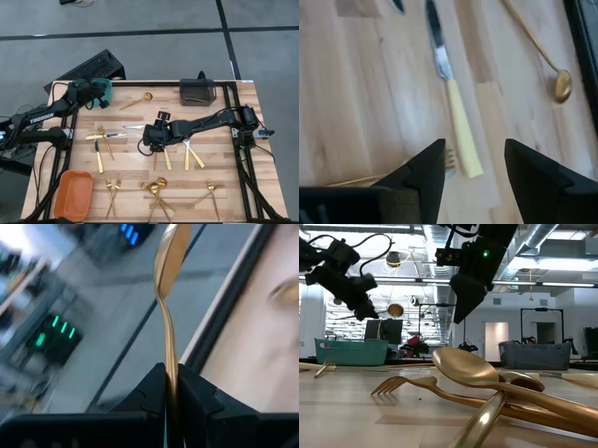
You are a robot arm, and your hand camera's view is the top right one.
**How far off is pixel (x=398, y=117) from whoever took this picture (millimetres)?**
~207 millimetres.

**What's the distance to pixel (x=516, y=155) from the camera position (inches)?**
~3.5 inches.

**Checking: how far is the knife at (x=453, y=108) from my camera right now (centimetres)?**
~23.3 centimetres.

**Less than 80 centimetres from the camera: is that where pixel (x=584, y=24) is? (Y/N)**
Y.

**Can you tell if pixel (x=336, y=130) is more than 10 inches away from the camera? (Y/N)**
N.

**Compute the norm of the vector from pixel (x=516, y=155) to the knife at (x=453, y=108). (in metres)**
~0.149 metres.

